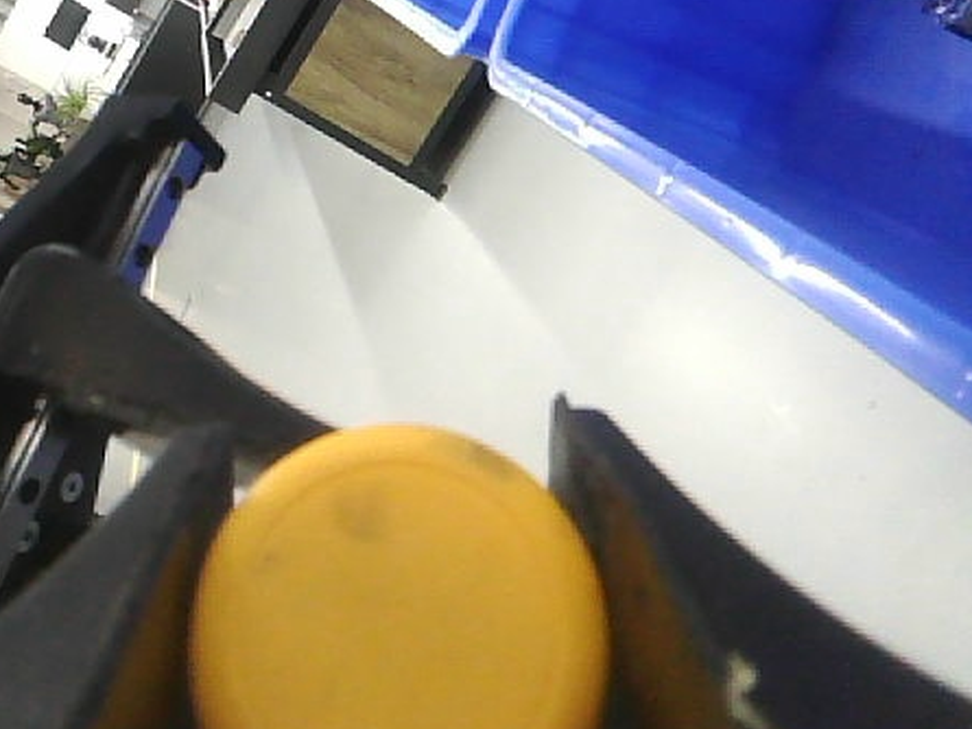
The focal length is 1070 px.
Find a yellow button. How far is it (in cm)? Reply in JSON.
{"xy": [400, 594], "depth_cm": 9.3}
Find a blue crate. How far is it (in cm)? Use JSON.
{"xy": [881, 162], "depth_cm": 48.6}
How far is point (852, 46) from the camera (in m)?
0.529
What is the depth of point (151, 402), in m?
0.168
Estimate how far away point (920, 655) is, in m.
0.370
